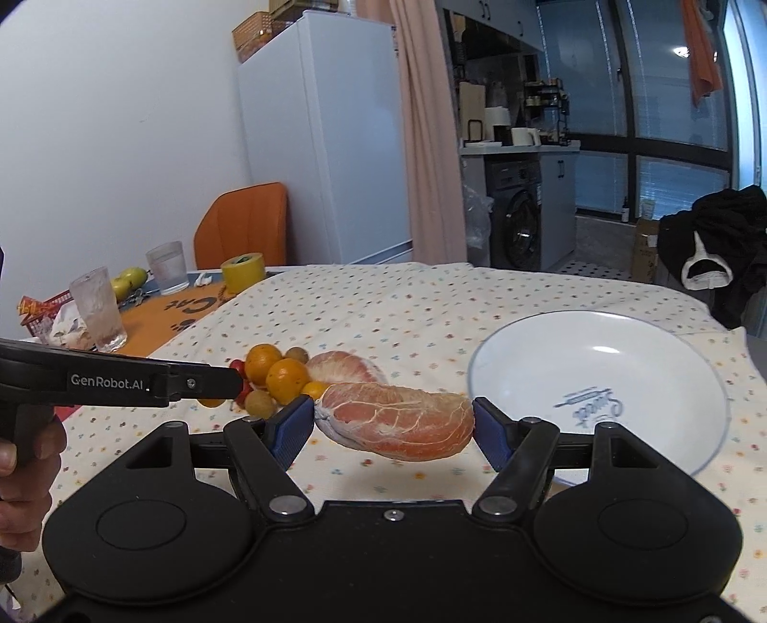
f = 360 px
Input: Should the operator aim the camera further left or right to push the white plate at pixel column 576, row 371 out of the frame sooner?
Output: left
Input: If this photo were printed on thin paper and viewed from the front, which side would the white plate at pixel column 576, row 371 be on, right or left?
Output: right
